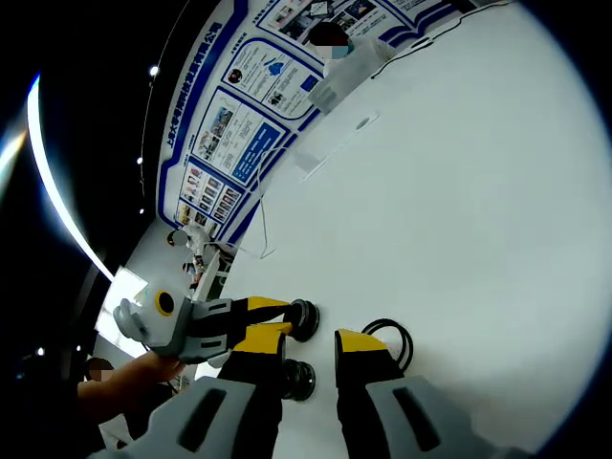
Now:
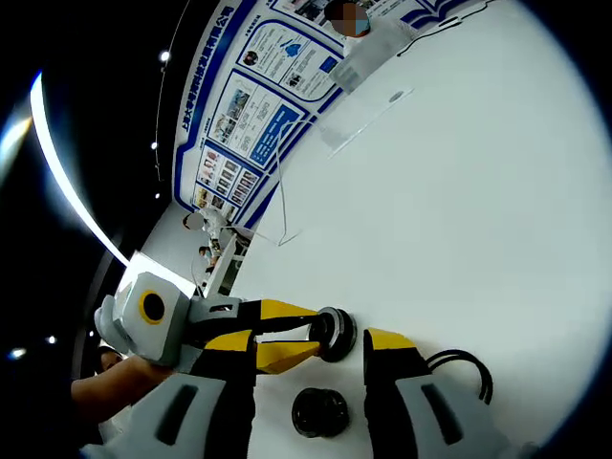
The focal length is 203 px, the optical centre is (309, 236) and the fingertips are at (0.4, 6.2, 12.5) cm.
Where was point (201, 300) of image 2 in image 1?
[200, 303]
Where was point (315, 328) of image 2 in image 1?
[287, 314]
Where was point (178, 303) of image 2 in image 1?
[184, 302]
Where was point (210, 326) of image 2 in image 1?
[210, 321]
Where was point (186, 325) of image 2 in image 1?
[190, 321]
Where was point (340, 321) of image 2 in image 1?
[305, 308]
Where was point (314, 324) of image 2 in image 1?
[287, 312]
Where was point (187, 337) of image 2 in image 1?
[190, 330]
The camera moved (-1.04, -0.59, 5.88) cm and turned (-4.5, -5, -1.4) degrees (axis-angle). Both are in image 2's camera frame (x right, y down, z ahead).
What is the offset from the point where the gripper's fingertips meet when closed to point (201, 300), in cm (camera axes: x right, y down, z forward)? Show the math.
In image 1: (200, 303)
Lens distortion: too large to triangulate
Depth: about 17.3 cm
Right of the camera: about -10.8 cm
Down from the camera: about 6.3 cm
Offset = (right, down, depth) - fingertips = (-10.8, 6.3, 17.3) - (0.4, 6.2, 12.5) = (-11.2, 0.1, 4.8) cm
Between the fingers? no
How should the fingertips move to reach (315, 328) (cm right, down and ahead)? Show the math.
In image 1: (287, 314)
Lens distortion: small
With the camera's turn undone = (287, 314) rotated by (4.5, 5, 1.4) degrees = (304, 295)
Disparity in y = 295 - 328 = -33 px
Pixels from centre = 295 - 236 = 59 px
Depth = (focal length * move down - pixels from centre * move ahead) / disparity = (203 * (-0.59) - 59 * 5.88) / (-33) = (-119.77 - 346.92) / (-33) = -466.69 / (-33) = 14.1 cm
Right of the camera: about 0.4 cm
Down from the camera: about 6.9 cm
Offset = (right, down, depth) - fingertips = (0.4, 6.9, 14.1) - (0.4, 6.2, 12.5) = (0.0, 0.7, 1.6) cm
Between the fingers? no
